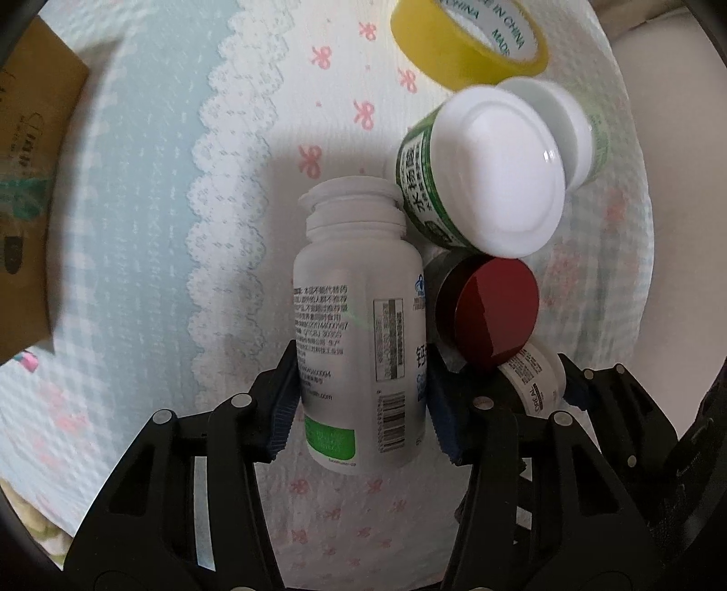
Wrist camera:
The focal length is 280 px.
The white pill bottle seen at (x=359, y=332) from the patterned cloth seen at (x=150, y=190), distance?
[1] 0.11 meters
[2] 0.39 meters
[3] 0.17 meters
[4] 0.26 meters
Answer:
[1]
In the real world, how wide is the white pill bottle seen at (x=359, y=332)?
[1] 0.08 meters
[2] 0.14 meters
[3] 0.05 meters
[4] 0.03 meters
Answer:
[3]
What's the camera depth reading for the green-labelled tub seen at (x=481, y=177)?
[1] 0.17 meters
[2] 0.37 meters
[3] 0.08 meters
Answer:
[3]
